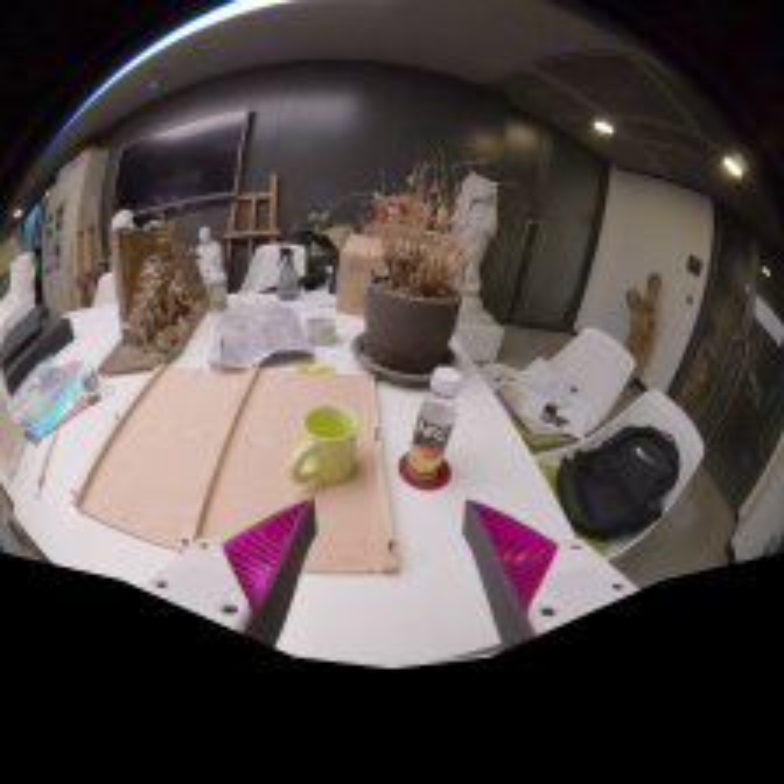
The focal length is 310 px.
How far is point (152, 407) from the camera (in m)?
0.500
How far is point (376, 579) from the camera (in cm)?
33.3
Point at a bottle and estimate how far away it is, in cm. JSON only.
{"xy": [435, 418], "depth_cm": 40.8}
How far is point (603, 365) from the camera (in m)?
1.142
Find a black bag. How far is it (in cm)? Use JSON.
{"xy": [617, 488], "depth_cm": 69.7}
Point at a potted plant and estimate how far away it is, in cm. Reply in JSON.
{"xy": [411, 313], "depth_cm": 62.7}
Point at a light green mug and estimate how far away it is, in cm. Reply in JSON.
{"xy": [330, 446], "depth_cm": 40.0}
